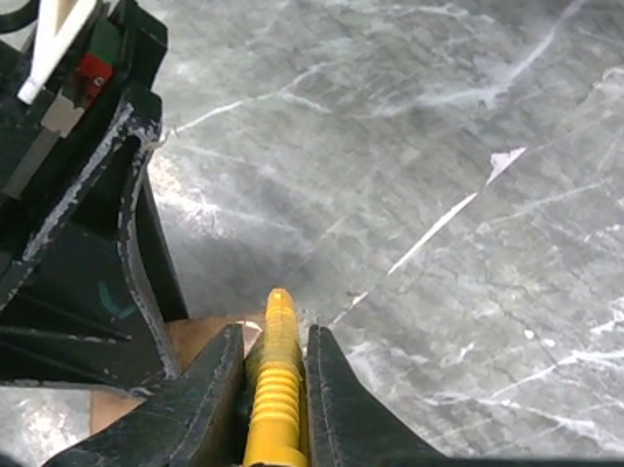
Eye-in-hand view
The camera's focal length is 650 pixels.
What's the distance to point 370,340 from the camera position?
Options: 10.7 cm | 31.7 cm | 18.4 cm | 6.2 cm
31.7 cm
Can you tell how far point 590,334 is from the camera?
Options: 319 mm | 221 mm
319 mm
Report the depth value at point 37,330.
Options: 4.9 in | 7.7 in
7.7 in
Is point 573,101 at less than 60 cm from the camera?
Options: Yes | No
Yes
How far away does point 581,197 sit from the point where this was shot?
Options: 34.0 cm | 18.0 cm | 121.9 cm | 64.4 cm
34.0 cm
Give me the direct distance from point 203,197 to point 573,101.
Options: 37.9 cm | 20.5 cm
20.5 cm
